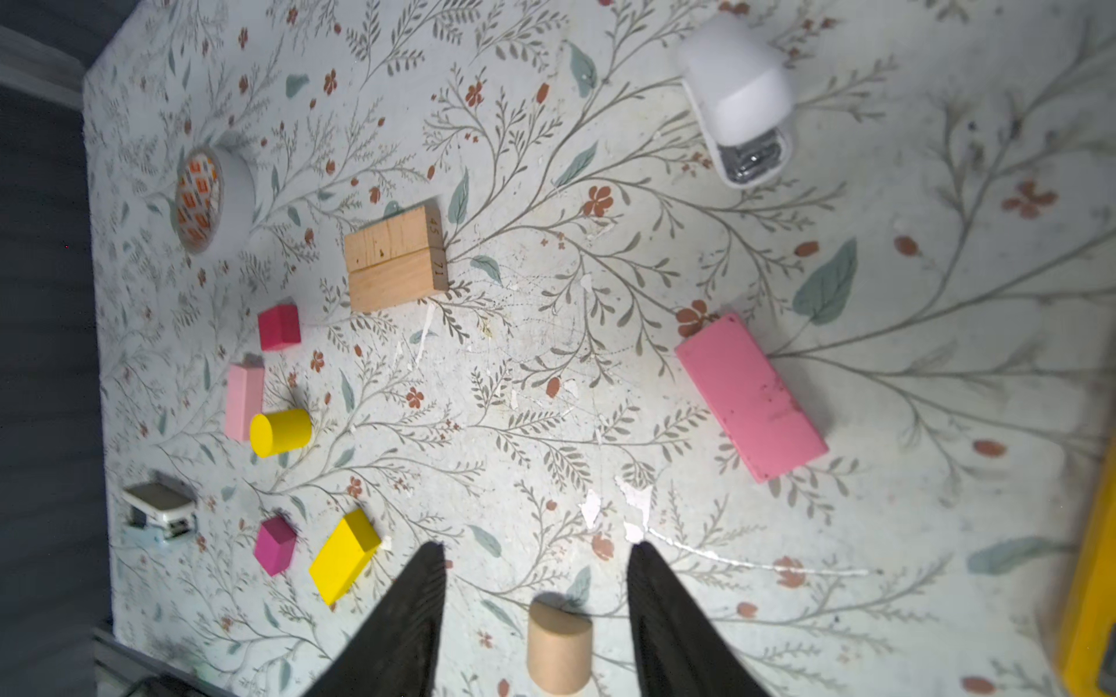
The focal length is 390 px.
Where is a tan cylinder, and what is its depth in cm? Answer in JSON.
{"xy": [560, 632], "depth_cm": 19.6}
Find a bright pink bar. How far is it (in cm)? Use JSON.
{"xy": [773, 434], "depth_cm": 15.2}
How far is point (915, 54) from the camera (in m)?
0.144
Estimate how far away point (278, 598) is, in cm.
33.2
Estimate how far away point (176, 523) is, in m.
0.385
